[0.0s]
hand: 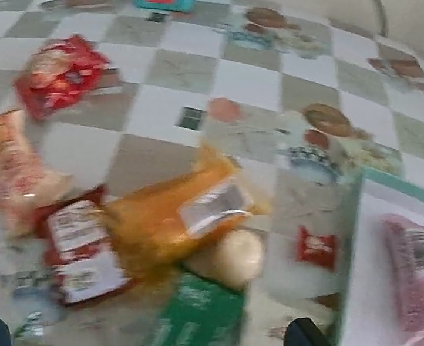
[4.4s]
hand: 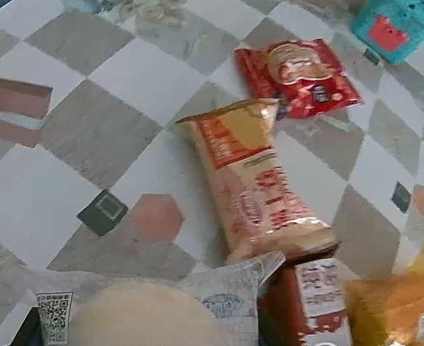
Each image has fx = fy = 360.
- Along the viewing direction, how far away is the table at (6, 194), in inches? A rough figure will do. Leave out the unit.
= 7
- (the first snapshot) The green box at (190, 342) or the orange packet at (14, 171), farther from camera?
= orange packet
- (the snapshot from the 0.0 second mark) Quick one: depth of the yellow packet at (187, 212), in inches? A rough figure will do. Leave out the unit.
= 9
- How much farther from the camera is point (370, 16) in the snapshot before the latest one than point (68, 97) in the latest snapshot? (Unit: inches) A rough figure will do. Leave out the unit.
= 9
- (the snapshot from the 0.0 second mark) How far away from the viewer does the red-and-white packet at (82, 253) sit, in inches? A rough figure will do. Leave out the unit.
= 8
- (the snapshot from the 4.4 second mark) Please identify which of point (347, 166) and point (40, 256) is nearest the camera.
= point (40, 256)
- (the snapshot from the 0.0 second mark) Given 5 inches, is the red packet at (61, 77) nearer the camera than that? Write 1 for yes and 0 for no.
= 0
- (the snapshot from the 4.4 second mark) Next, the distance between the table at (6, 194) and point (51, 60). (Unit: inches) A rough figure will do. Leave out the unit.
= 4
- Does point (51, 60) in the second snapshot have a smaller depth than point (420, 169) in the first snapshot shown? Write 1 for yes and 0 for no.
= 1
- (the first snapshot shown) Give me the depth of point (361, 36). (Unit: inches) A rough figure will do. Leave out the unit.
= 17
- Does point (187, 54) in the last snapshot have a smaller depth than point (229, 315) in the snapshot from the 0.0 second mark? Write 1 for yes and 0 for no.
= 0
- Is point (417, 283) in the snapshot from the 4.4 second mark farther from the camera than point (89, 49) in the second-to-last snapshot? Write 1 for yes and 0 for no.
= 0
